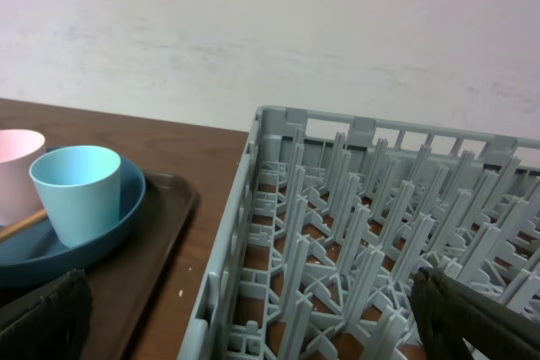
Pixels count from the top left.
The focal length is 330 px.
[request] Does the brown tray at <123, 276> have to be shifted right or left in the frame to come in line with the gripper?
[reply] right
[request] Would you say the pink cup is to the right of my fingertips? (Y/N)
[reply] N
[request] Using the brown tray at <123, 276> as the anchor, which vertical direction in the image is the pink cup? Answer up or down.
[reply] up
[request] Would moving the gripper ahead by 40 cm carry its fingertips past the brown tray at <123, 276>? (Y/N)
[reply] Y
